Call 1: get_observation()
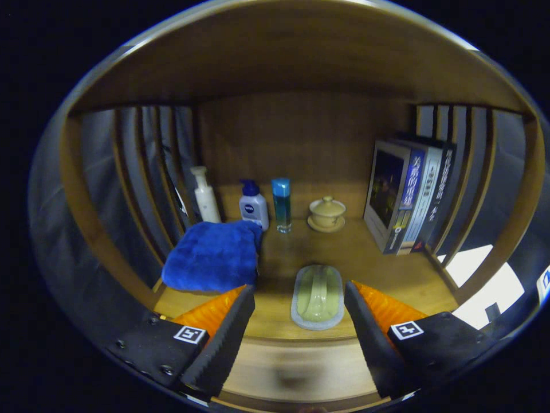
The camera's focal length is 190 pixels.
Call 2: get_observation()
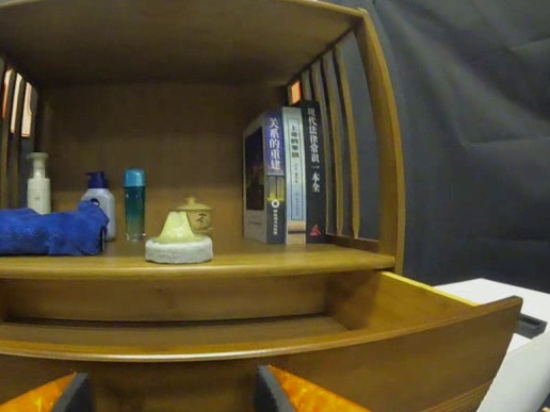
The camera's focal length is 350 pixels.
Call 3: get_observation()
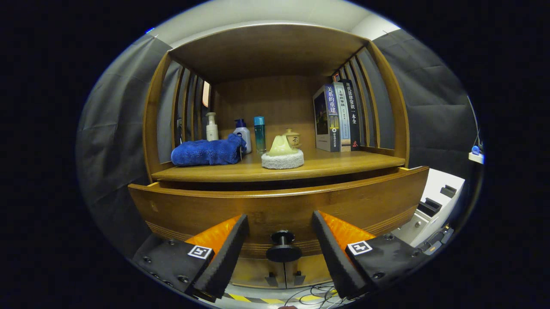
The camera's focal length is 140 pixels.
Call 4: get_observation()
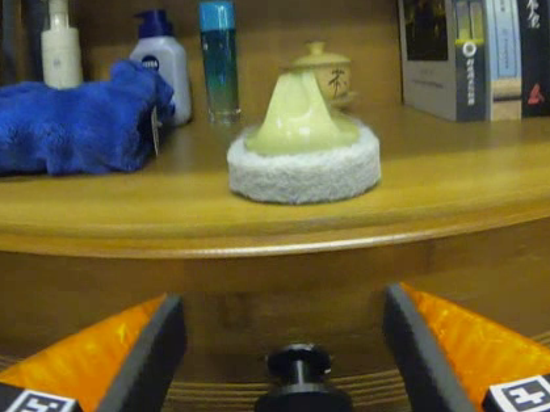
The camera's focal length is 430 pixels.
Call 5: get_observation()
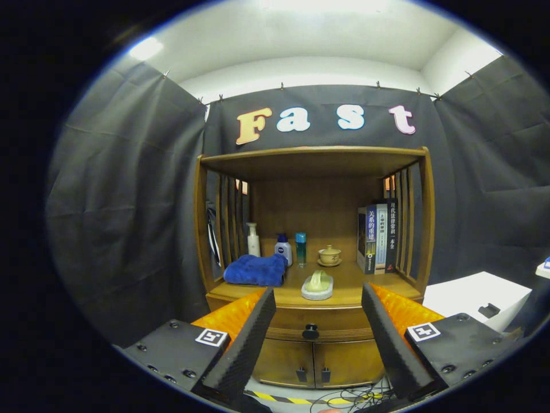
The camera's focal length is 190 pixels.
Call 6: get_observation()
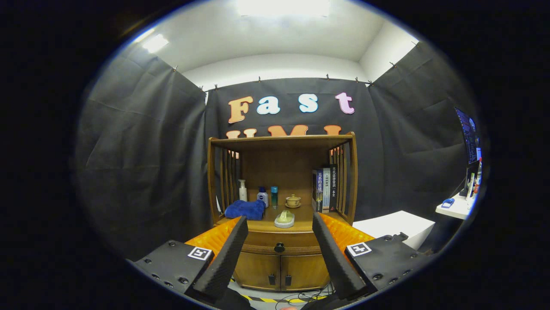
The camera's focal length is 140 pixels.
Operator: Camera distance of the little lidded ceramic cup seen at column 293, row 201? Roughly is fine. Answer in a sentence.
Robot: The depth is 30 inches.
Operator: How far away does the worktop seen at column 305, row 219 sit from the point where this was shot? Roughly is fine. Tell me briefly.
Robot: 23 inches.
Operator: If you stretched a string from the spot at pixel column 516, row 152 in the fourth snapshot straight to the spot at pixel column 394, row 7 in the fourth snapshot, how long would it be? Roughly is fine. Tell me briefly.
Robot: Roughly 13 inches.
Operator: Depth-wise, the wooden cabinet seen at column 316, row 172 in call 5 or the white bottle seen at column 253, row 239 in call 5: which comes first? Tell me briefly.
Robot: the wooden cabinet
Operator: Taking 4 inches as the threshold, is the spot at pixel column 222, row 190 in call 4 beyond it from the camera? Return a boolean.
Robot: True
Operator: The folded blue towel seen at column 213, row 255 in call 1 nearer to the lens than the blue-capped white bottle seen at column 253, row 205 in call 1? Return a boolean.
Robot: True
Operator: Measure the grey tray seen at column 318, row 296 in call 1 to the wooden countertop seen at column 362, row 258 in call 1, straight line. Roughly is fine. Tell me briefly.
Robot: Best guess: 7 inches.
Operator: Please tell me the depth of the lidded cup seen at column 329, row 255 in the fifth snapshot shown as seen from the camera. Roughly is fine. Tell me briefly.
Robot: 25 inches, roughly.
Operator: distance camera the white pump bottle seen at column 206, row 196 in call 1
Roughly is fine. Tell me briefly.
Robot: Roughly 17 inches.
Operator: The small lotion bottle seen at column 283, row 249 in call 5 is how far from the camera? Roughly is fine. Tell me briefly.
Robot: Around 27 inches.
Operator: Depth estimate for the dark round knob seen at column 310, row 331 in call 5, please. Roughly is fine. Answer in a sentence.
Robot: The dark round knob seen at column 310, row 331 in call 5 sits about 13 inches away.
